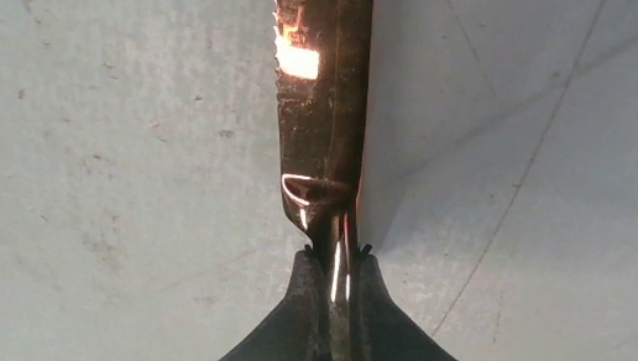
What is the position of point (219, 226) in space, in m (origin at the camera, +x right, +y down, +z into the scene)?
(-0.030, 0.014, 0.163)

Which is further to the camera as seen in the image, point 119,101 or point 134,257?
point 134,257

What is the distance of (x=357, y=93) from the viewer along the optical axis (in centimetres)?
11.7

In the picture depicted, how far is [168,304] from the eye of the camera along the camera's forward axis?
0.19m

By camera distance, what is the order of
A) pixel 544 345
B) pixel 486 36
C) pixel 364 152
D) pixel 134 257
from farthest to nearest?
pixel 134 257, pixel 544 345, pixel 364 152, pixel 486 36

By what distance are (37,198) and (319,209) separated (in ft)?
0.34

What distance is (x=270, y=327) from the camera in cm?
9.4

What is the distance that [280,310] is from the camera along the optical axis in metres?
0.10

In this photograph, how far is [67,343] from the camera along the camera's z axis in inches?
8.77

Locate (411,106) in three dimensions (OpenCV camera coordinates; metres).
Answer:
(0.022, -0.017, 0.125)

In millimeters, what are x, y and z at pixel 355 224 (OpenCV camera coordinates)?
(9, 11, 135)

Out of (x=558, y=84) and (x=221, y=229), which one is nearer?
(x=558, y=84)

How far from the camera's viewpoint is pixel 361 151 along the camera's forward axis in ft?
0.41

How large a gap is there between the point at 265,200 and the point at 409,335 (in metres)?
0.07

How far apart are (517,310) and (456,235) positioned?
0.03 meters

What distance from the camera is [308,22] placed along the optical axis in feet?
0.36

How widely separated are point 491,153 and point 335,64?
0.144 feet

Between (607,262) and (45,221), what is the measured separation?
0.17 metres

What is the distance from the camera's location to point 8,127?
16.2 cm

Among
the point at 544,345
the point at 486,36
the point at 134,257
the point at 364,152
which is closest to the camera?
the point at 486,36

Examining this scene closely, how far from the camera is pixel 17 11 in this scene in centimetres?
13.9

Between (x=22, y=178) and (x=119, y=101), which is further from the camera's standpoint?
(x=22, y=178)

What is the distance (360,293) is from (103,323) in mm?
138
